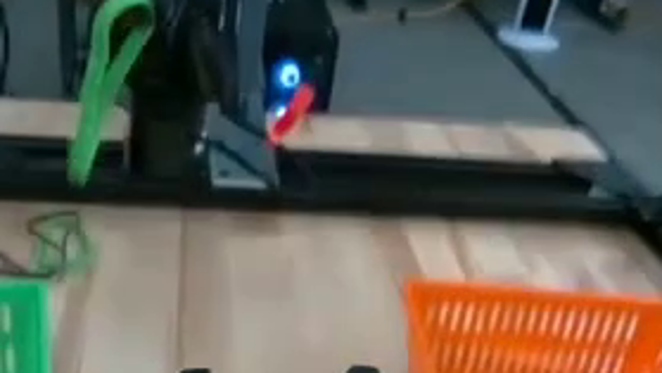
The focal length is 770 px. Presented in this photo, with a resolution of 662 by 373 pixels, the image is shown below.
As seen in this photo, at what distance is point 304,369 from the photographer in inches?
17.14

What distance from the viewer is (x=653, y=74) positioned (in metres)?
3.895

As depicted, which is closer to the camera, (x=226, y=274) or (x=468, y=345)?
(x=468, y=345)

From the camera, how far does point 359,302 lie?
1.646 ft

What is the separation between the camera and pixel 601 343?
45.0cm

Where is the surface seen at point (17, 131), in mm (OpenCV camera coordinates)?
(-273, -49, 652)

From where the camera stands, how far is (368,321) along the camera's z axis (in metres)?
0.485

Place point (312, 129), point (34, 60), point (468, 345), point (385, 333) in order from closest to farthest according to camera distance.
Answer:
point (468, 345) < point (385, 333) < point (312, 129) < point (34, 60)

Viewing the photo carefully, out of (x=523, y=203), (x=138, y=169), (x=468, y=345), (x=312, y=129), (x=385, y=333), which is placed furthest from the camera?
(x=312, y=129)

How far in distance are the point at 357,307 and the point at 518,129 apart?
0.367m

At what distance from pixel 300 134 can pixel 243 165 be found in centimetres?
15.4

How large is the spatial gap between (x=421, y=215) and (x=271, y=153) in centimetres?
12.4

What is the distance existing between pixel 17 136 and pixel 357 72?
113.12 inches

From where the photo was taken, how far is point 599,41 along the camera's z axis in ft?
14.013

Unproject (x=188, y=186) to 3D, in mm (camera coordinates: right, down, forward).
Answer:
(-106, 0, 568)

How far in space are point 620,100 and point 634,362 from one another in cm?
325.6

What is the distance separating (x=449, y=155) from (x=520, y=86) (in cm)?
288.2

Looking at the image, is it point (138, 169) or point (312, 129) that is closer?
point (138, 169)

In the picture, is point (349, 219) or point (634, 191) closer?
point (349, 219)

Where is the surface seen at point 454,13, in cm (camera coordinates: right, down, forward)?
(63.4, -91.2, 441.8)

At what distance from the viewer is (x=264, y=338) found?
1.489ft

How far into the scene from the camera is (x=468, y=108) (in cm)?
319.3

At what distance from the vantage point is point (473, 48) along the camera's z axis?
390.6cm
